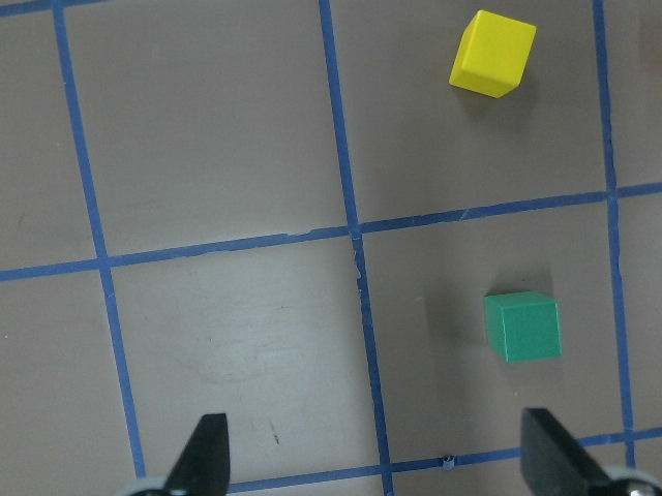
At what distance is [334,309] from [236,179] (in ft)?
0.50

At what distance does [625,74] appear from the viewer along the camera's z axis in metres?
0.44

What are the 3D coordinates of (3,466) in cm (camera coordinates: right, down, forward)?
(-32.8, 21.6, 47.4)

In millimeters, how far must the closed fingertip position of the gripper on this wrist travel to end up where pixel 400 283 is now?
301

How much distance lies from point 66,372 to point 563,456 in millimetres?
474

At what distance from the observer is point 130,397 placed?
467 millimetres

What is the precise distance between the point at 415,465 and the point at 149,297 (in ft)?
1.01

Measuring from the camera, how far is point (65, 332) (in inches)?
18.13

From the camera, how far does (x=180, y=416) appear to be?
1.538 ft

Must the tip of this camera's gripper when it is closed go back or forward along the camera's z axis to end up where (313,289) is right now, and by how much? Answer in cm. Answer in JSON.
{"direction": "forward", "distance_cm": 29.6}

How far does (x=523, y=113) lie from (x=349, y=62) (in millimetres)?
167

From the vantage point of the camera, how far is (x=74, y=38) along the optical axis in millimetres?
434

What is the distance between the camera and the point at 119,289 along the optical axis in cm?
45.6

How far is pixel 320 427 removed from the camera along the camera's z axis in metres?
0.47

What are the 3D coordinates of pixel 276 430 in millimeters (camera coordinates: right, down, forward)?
(-56, 177, 470)

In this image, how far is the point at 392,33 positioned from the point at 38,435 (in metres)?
0.51

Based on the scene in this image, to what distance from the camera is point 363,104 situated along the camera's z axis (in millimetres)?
440

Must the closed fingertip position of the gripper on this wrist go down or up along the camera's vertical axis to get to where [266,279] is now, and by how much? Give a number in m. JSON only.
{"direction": "up", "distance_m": 0.029}

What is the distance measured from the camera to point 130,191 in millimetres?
448

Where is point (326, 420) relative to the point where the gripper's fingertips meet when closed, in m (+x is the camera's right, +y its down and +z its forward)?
(-0.020, 0.109, 0.309)

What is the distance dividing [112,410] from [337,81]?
1.255 ft

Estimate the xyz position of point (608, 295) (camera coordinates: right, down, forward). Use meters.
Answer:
(0.262, 0.043, 0.456)
